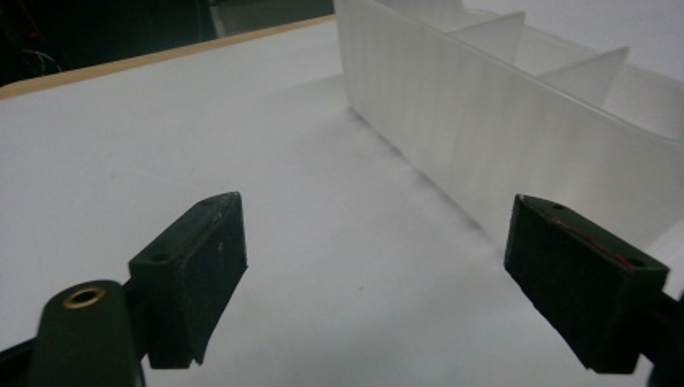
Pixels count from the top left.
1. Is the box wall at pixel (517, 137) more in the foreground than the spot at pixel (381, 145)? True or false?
True
